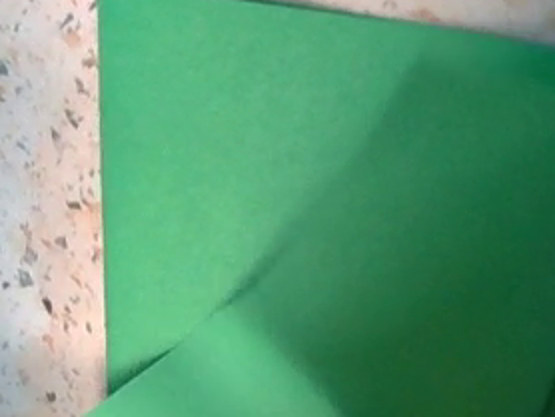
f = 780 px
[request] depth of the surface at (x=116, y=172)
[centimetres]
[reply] 10.1 centimetres
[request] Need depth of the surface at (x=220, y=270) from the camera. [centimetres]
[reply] 9.4 centimetres
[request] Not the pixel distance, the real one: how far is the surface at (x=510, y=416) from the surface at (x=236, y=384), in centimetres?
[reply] 3.5 centimetres
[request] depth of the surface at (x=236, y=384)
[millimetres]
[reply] 97 millimetres
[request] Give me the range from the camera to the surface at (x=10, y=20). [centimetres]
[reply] 10.8 centimetres
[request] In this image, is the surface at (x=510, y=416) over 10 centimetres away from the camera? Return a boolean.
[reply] False
